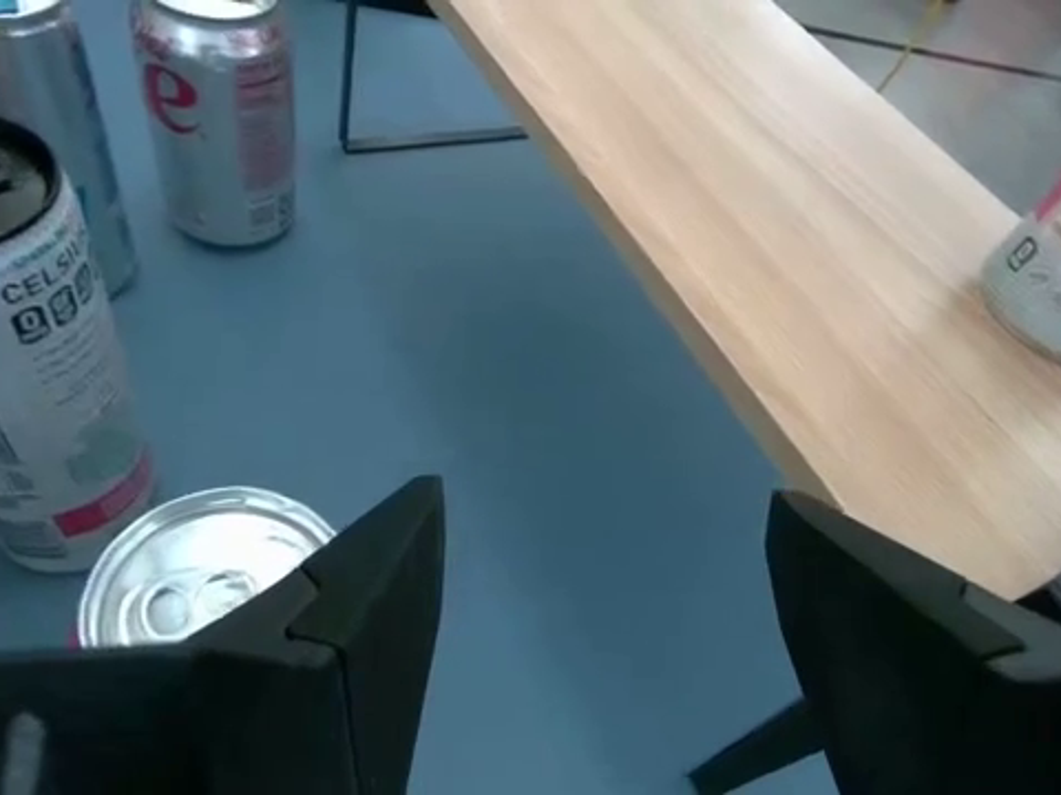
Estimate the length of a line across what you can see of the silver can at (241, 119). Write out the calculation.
Actual size ≈ 6.2 cm
Edges: (152, 126), (293, 116)
Size in pixels = sqrt((293 - 152)^2 + (126 - 116)^2) = 141 px
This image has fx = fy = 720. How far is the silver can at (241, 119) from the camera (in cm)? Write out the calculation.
Depth = focal length * actual size / size in pixels = 720 * 6.2 / 141 = 31.7 cm
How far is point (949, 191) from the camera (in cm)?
31.5
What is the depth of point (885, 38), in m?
3.300
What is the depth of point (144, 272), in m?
0.355
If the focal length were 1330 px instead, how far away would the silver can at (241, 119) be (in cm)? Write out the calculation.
Depth = focal length * actual size / size in pixels = 1330 * 6.2 / 141 = 58.5 cm
